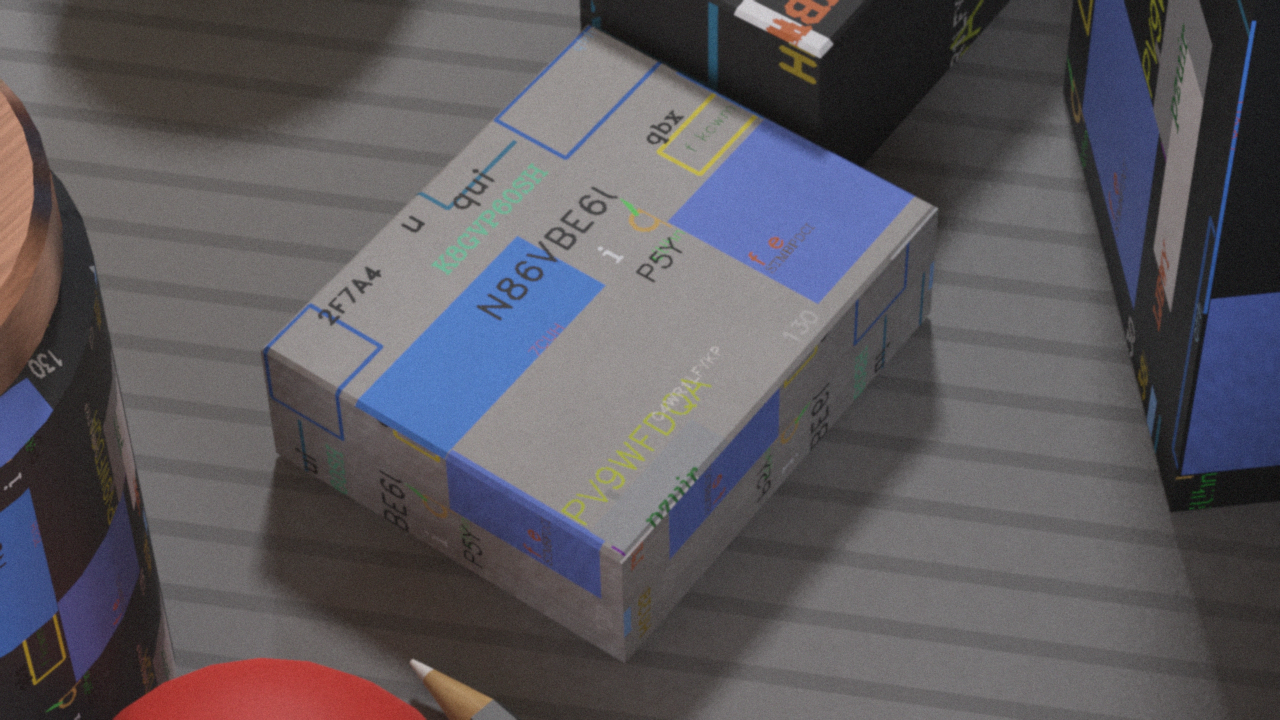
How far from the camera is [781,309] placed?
57.1cm

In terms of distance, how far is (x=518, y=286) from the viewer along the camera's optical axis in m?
0.57

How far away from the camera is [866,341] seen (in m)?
0.59

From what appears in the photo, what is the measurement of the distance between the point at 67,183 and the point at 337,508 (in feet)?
0.28

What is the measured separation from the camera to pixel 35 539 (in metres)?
0.48

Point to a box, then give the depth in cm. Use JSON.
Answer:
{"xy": [602, 337], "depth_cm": 56.9}

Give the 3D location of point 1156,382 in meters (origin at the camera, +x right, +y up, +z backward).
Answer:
(0.081, -0.004, -0.580)

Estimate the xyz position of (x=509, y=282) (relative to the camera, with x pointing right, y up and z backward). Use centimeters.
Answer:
(-2.0, 1.2, -57.6)

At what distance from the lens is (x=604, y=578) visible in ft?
1.80

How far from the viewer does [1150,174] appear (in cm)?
56.9

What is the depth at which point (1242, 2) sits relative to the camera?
497 mm

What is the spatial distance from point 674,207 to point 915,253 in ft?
0.13

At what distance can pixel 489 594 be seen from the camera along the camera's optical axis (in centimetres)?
57.3

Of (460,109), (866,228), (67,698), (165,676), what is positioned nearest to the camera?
(67,698)

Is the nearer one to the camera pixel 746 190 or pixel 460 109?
pixel 746 190

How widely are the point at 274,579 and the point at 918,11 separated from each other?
14.3cm

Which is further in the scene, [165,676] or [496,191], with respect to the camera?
[496,191]

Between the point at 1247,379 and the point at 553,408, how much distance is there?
104 mm
